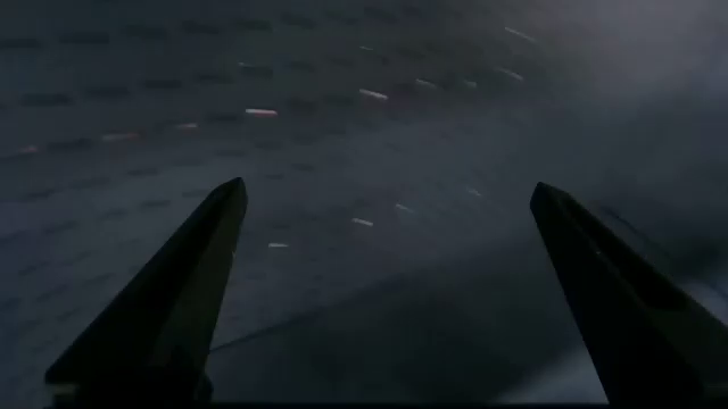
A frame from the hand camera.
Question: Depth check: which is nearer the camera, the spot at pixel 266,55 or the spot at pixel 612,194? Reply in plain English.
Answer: Looks like the spot at pixel 266,55.

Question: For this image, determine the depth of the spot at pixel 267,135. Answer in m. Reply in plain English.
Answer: The depth is 0.275 m.

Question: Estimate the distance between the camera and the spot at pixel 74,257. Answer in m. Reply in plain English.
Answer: Close to 0.258 m.

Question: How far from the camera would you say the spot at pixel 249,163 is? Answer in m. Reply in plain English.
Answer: The spot at pixel 249,163 sits about 0.280 m away.

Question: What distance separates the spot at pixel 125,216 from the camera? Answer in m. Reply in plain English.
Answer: About 0.262 m.

